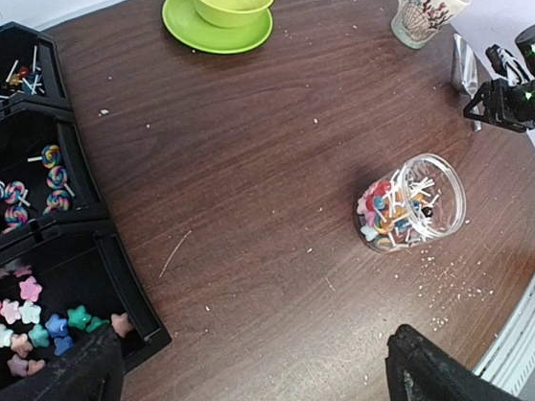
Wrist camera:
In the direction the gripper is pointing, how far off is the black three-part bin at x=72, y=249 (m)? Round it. Roughly 0.14m
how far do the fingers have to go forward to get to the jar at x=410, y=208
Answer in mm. Roughly 175mm
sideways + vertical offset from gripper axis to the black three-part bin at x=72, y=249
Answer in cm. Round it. Left 16cm, down 7cm
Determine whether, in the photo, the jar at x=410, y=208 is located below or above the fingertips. Above
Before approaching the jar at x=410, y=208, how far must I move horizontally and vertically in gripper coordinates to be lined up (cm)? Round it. Right 14cm, down 5cm
